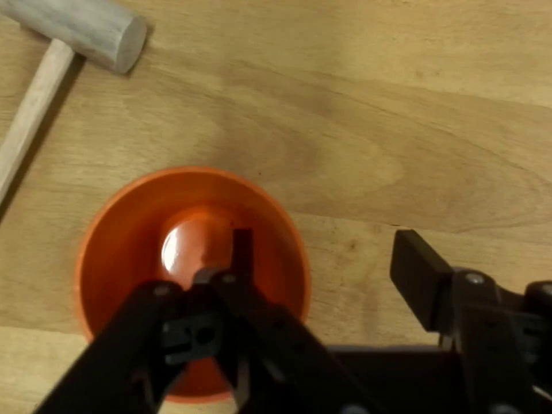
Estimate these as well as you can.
- depth at the spot at pixel (73,140) (cm): 21.2
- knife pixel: Not found.
- cup position in the image: (138,241)
